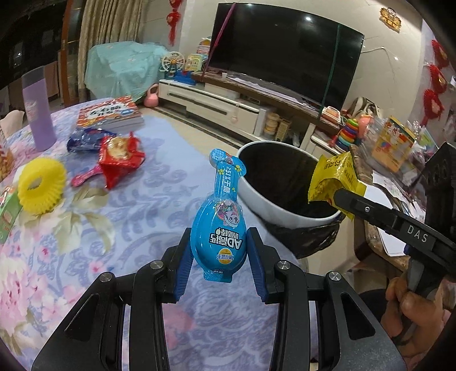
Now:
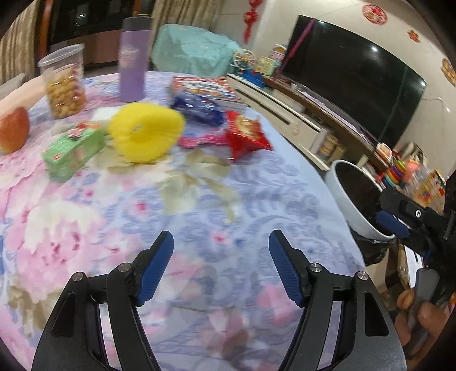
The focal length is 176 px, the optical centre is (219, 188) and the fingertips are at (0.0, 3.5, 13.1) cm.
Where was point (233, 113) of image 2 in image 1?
[107, 139]
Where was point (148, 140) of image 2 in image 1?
[44, 192]
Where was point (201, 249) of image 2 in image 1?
[82, 280]
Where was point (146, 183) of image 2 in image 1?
[47, 230]
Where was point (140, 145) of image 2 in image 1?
[38, 199]
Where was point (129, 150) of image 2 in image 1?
[29, 207]
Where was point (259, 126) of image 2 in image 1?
[134, 142]
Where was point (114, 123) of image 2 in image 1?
[18, 186]
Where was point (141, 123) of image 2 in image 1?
[30, 181]
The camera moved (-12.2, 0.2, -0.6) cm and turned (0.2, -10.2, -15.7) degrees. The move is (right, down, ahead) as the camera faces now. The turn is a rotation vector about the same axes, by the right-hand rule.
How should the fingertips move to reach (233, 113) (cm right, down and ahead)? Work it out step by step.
In image 1: (107, 139)
Lens distortion: too large to triangulate
Depth by eye ≈ 24.7 cm
Right of the camera ≈ 2.1 cm
Down from the camera ≈ -11.2 cm
Offset = (right, down, depth) - fingertips = (2.1, -11.2, 24.7) - (0.0, 3.5, 13.1) = (2.1, -14.7, 11.6) cm
Between the fingers? no
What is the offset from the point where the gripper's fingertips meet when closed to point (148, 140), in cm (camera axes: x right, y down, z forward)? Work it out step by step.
In image 1: (44, 192)
Lens distortion: too large to triangulate
Depth by eye ≈ 18.8 cm
Right of the camera ≈ -8.2 cm
Down from the camera ≈ -5.5 cm
Offset = (right, down, depth) - fingertips = (-8.2, -5.5, 18.8) - (0.0, 3.5, 13.1) = (-8.2, -9.0, 5.7) cm
Between the fingers? no
